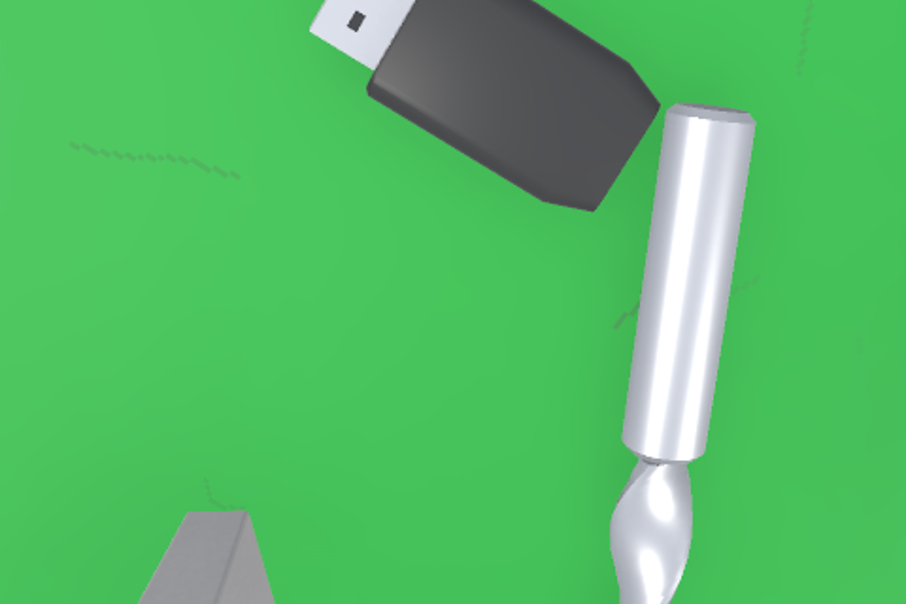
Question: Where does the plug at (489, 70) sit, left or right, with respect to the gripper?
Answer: left

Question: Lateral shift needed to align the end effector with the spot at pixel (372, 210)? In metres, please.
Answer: 0.030 m to the left

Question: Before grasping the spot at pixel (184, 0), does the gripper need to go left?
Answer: yes

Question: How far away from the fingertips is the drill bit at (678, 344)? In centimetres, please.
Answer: 2.9 cm

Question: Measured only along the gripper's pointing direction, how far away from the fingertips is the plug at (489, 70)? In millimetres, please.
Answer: 31 mm

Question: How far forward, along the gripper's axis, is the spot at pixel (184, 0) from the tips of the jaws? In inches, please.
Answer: 1.5 in

